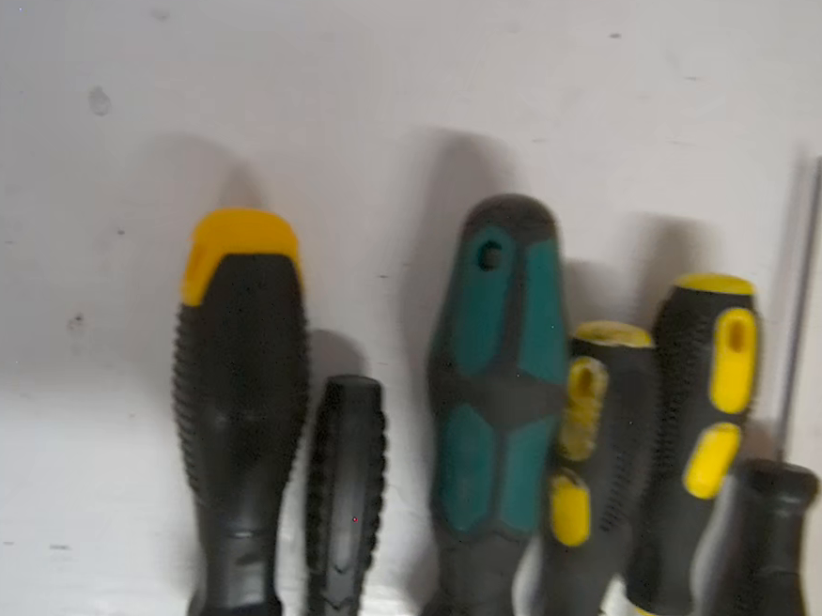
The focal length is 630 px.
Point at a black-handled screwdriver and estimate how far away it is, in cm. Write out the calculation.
Location: (600, 444)
Opposite edges: (544, 537), (630, 553)
Span in the image = sqrt((630 - 544)**2 + (553 - 537)**2) = 87 px
Physical span ~ 2.1 cm
Distance = focal length * physical span / span in the image = 630 * 2.1 / 87 = 15.2 cm
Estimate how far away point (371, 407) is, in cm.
14.6
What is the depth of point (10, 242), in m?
0.145
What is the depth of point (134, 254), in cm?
14.9
